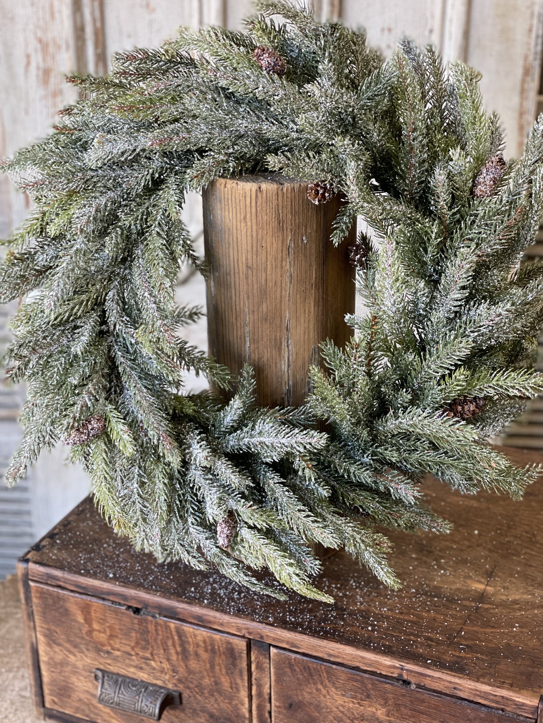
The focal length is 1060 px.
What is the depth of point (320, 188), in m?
1.048
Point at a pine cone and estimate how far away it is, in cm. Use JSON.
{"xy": [489, 177], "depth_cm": 102.9}
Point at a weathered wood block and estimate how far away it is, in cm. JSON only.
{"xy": [274, 280], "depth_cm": 109.9}
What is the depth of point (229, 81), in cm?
105.9
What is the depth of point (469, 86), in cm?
103.0
